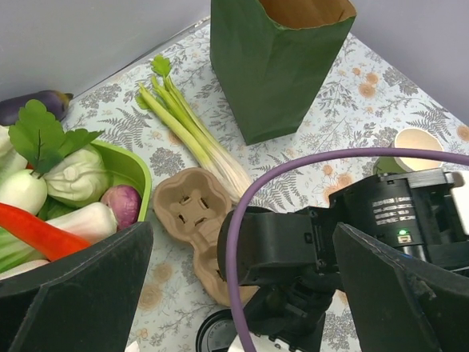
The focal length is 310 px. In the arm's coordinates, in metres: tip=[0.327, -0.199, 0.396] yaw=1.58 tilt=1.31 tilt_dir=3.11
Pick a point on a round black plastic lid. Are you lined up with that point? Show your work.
Round black plastic lid: at (217, 331)
Where the gripper would land, going straight down: (209, 303)
Gap right in the picture ≈ 0.012 m
Gap up in the picture ≈ -0.041 m
Picture right, in the arm's axes = (cos(yaw), sin(yaw)) = (cos(1.58), sin(1.58)) = (-0.009, 1.000)
Picture up, in the arm's axes = (-sin(yaw), cos(yaw)) = (-1.000, -0.009)
Move = gap right × picture right + gap up × picture up = 0.012 × (-0.009, 1.000) + (-0.041) × (-1.000, -0.009) = (0.041, 0.012) m
Target = tip + move = (0.327, -0.199) + (0.041, 0.012) = (0.368, -0.187) m
Distance to move = √(0.041² + 0.012²) = 0.043 m
Lined up (within 0.02 m)? 0.043 ≥ 0.02, so no
